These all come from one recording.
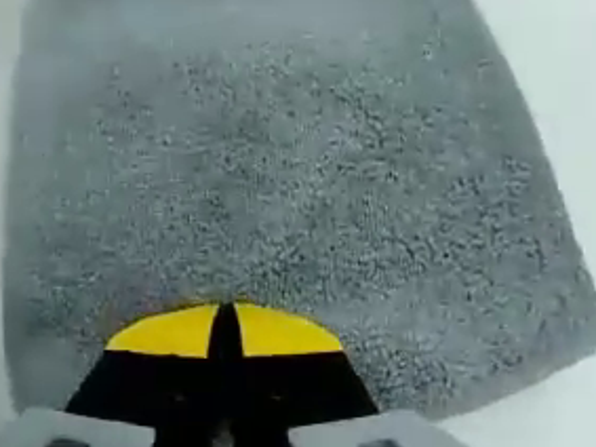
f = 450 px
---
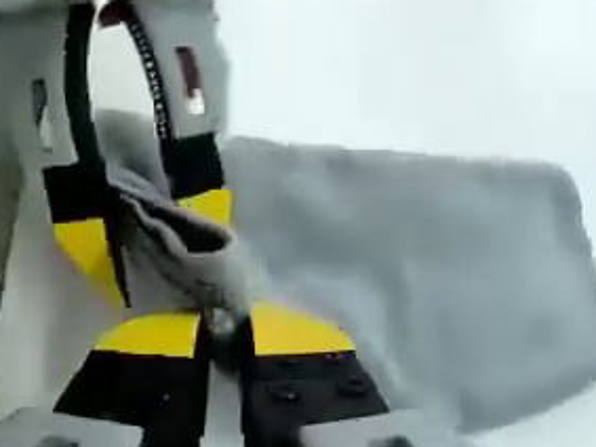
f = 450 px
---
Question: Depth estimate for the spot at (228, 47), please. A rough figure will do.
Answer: 32 cm or so.

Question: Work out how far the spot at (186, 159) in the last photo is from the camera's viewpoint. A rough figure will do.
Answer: Maybe 17 cm.

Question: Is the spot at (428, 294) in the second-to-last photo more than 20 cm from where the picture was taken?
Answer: Nope

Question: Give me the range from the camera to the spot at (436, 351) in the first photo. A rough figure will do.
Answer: 14 cm or so.

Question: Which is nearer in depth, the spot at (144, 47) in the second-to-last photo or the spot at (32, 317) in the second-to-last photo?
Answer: Going with the spot at (32, 317) in the second-to-last photo.

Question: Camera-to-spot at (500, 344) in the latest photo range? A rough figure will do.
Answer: It's about 25 cm away.

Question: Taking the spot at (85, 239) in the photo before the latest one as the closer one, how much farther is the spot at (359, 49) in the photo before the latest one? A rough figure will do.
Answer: by 3 cm

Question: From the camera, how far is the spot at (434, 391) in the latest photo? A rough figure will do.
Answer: It's about 23 cm away.

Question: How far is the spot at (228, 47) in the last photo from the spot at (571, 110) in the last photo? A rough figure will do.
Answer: About 38 cm.

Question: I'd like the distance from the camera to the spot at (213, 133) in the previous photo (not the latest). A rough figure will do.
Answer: 15 cm.

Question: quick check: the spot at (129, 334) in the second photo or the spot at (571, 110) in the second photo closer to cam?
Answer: The spot at (129, 334) in the second photo is nearer.

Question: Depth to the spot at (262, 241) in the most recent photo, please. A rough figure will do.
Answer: That's 25 cm.

